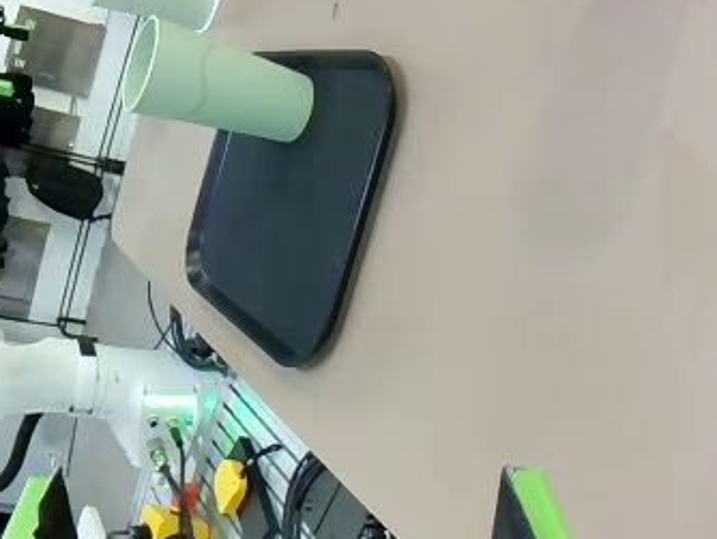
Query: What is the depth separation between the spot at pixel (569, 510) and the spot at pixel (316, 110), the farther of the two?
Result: Approximately 12.0in.
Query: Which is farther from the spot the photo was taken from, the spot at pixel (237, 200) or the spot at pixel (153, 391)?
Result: The spot at pixel (153, 391).
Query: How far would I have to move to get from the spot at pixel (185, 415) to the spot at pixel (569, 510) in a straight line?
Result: Approximately 31.5in.
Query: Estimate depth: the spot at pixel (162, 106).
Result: Approximately 24.7in.
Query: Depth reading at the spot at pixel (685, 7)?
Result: Approximately 14.7in.
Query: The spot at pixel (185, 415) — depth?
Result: Approximately 43.1in.
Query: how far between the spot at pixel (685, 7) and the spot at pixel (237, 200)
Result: Approximately 20.8in.
